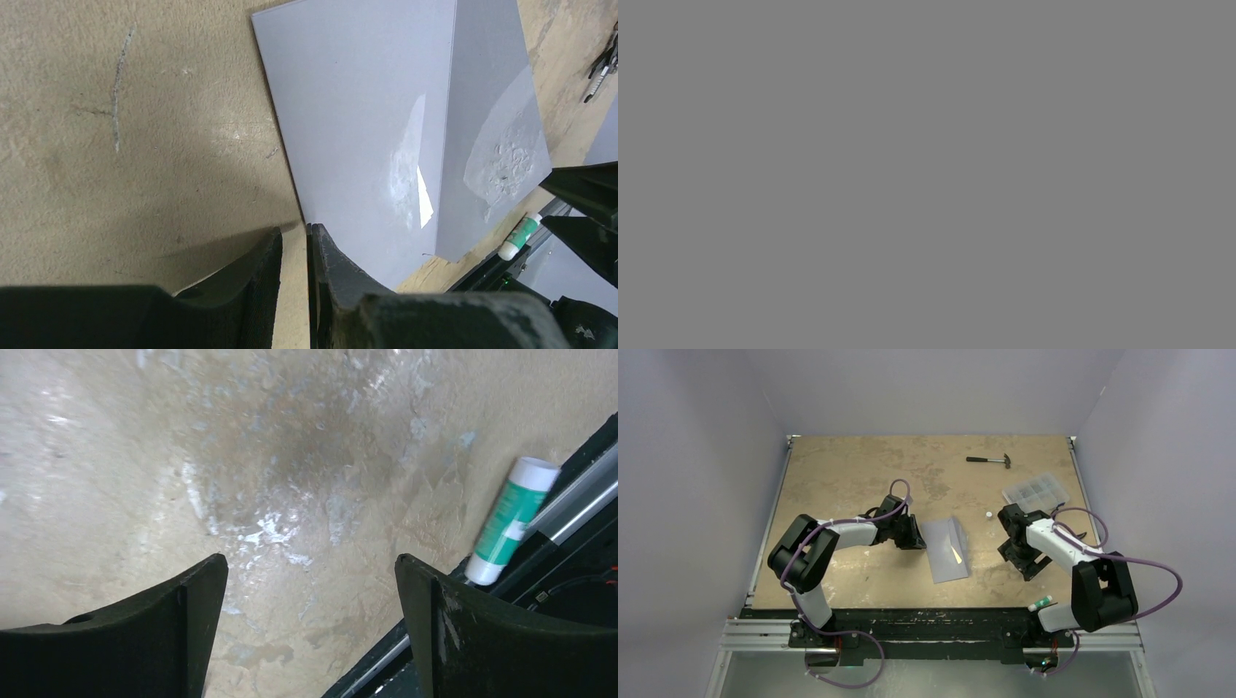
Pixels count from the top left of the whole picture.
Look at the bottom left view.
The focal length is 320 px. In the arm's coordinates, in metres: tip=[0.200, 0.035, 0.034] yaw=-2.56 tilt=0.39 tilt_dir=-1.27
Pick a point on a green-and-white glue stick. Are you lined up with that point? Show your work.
Green-and-white glue stick: pixel (511, 520)
Where the gripper would land: (304, 547)
Error right in the image ≈ 0.114 m
Error up in the image ≈ 0.016 m
Image right, in the arm's axes = (cos(yaw), sin(yaw)) = (cos(-2.56), sin(-2.56)) = (-0.836, -0.549)
Image up, in the arm's axes = (-sin(yaw), cos(yaw)) = (0.549, -0.836)
Move = error right * image right + error up * image up = 0.114 * (-0.836, -0.549) + 0.016 * (0.549, -0.836) = (-0.087, -0.076) m
New position = tip + move = (0.200, 0.035) + (-0.087, -0.076) = (0.113, -0.041) m
Length of the move = sqrt((-0.087)^2 + (-0.076)^2) = 0.116 m
Lined up (within 0.02 m)? 0.116 >= 0.02, so no
